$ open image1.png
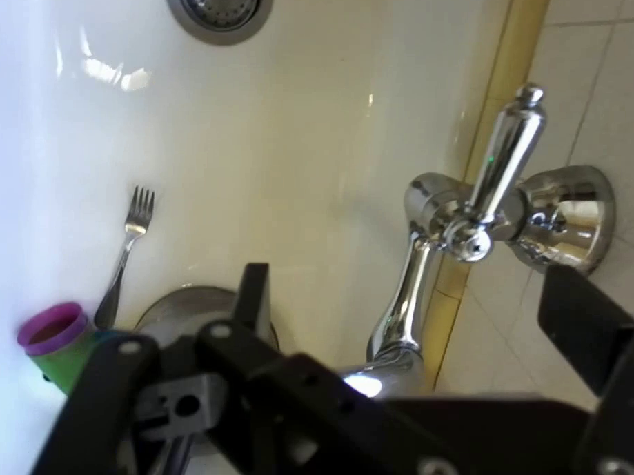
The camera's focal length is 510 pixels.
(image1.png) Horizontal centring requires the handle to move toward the left.
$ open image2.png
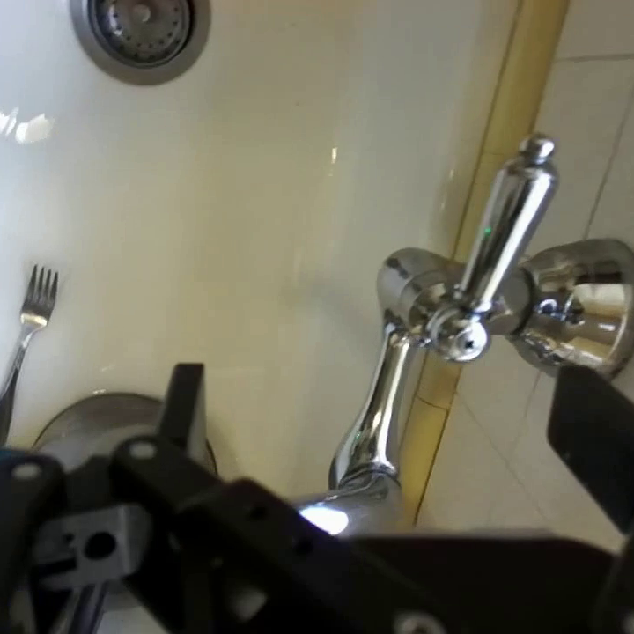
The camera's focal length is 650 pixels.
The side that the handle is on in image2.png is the right.
